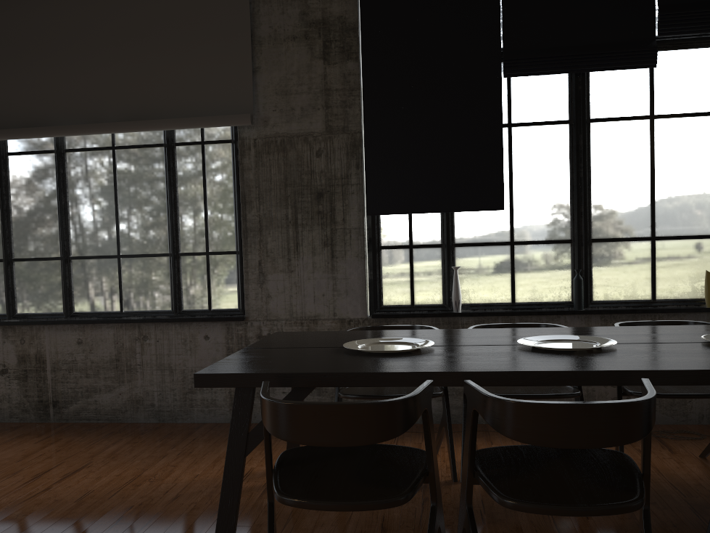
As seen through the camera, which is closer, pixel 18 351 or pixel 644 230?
pixel 644 230

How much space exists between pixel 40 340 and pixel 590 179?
5349 mm

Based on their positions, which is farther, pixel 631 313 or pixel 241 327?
pixel 241 327

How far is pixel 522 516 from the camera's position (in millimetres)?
3691

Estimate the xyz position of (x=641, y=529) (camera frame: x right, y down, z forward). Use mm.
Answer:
(1244, 1139, 2771)

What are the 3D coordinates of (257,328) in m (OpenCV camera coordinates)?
(-0.91, 0.57, 5.93)

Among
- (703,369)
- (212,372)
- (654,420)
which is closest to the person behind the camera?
(654,420)

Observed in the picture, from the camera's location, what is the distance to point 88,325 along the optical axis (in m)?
6.14

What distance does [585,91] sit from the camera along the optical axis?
5.59 m

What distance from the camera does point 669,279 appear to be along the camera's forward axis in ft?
18.3

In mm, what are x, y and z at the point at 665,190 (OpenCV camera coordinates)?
(2665, -649, 5564)

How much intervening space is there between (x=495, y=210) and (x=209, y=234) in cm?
264

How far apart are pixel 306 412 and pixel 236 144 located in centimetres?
403

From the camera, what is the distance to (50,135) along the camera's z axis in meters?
5.99

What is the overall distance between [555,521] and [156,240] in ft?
14.1

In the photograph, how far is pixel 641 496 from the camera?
8.10 ft

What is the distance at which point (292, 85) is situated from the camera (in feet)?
19.1

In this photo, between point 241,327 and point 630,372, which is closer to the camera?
point 630,372

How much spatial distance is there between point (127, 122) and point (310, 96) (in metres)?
1.69

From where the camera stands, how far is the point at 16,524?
3783 millimetres

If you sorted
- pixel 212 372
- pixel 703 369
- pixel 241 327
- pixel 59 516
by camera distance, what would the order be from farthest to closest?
1. pixel 241 327
2. pixel 59 516
3. pixel 212 372
4. pixel 703 369

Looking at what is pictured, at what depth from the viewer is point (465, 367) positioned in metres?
3.02

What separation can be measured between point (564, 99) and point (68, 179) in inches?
184
